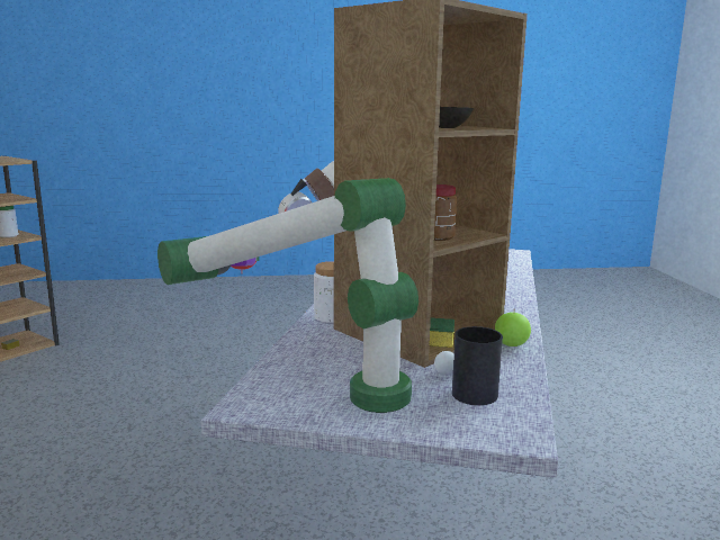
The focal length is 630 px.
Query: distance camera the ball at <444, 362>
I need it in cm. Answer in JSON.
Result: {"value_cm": 108.9}
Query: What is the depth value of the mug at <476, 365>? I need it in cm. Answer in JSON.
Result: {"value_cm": 98.4}
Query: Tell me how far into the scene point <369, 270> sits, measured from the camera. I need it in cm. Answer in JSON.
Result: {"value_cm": 95.2}
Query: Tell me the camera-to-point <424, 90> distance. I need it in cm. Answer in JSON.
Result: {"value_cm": 103.2}
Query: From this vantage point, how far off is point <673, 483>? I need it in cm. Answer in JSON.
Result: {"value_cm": 185.6}
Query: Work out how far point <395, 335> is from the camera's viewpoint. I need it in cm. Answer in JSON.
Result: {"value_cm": 97.2}
